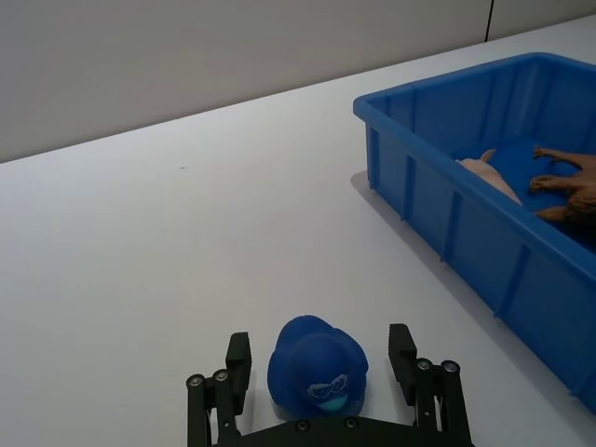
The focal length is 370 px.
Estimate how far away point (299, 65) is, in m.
0.49
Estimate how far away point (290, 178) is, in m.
0.32
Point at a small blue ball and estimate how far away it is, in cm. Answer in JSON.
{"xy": [317, 366], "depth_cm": 13.8}
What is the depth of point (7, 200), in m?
0.33
